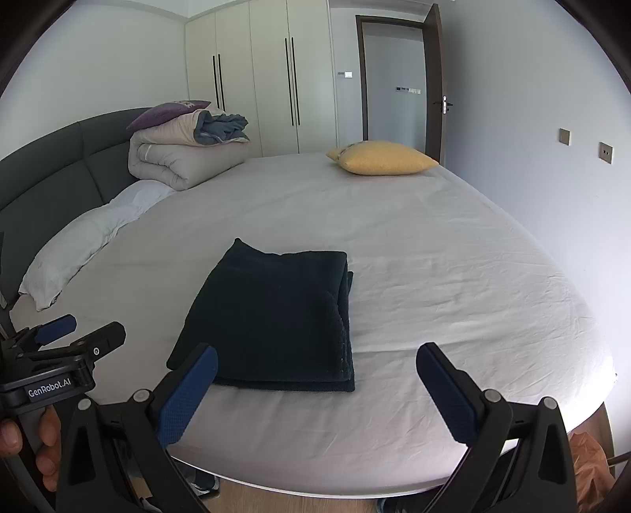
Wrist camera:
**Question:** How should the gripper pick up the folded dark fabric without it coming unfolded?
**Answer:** Pinch all the layers together, lift slowly

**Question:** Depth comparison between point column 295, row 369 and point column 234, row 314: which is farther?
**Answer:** point column 234, row 314

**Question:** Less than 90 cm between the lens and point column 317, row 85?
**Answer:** no

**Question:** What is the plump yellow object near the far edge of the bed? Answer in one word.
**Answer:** Pillow

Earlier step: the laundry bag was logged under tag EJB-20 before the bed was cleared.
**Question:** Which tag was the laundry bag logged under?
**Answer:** EJB-20

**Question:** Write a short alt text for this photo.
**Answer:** Black gripper jaws reach over a bed in a bedroom with pale walls and tall wardrobes.

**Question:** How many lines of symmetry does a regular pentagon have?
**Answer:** Five lines

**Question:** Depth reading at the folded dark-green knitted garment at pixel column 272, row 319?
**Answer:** 30.0 cm

